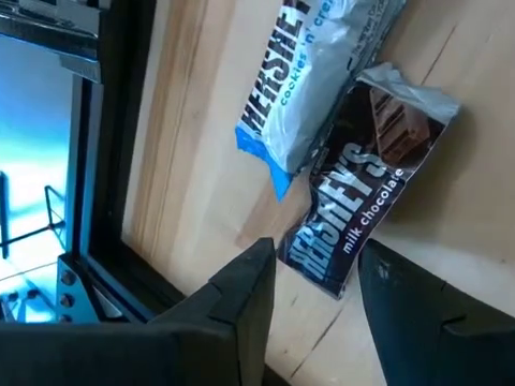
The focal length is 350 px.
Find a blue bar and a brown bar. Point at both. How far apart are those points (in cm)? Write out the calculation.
Blue bar: pixel (304, 76), depth ~ 10.0 cm
Brown bar: pixel (365, 193), depth ~ 10.5 cm
Gap across the image ~ 3.9 cm
Depth gap = 10.5 - 10.0 = 0.5 cm
Total distance = sqrt(gap across the image**2 + depth gap**2) = sqrt(3.9**2 + 0.5**2) = 3.9 cm
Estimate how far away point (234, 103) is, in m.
0.13
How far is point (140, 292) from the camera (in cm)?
18.5
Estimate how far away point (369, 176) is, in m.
0.10
